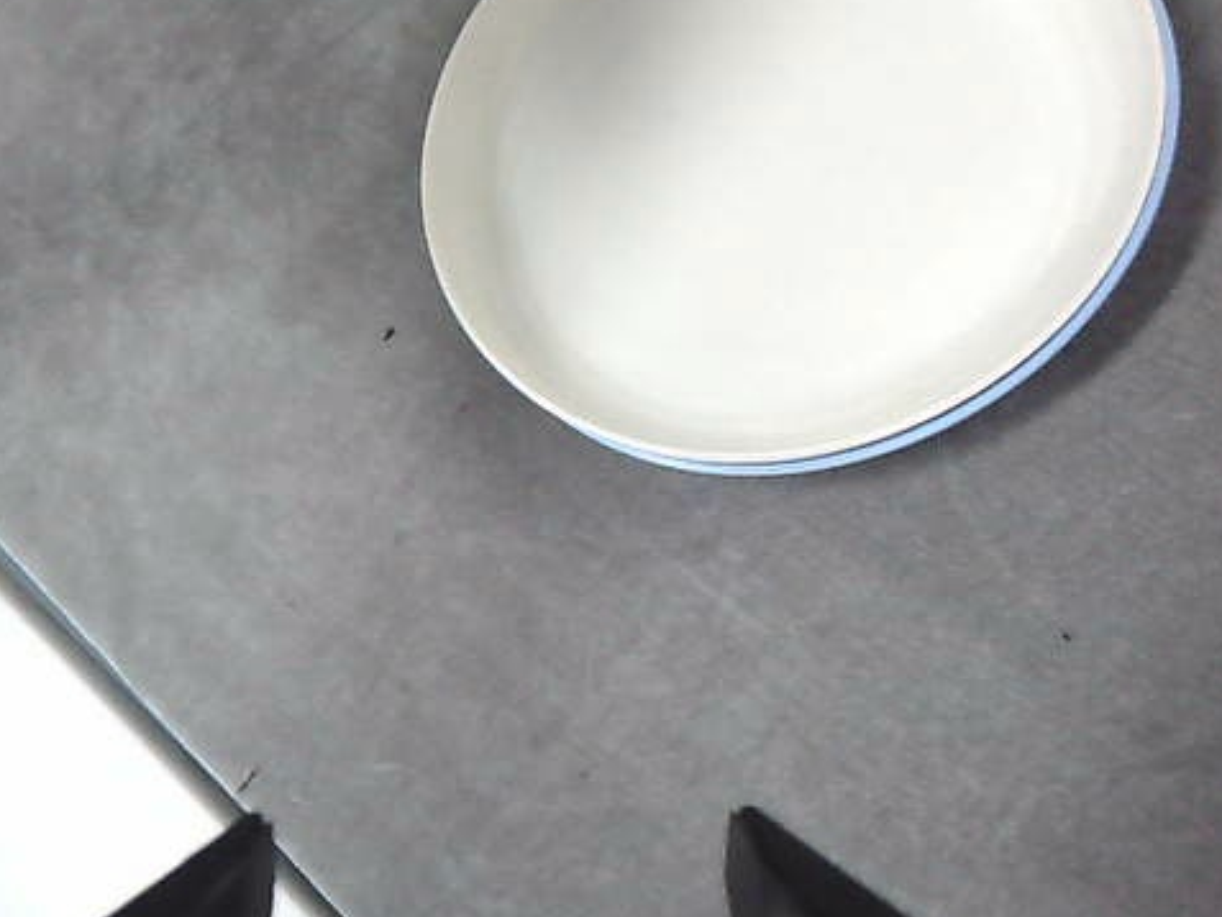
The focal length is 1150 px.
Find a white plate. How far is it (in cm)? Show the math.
Position in the image: (764, 216)
Opposite edges: (426, 217), (1151, 217)
Span in pixels = 1151 - 426 = 725 px
Actual span ≈ 20.2 cm
Depth = focal length × actual span / span in pixels = 1150 × 20.2 / 725 = 32.0 cm
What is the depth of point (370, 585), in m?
0.376
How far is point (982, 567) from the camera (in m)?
0.305
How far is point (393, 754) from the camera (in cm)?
35.7
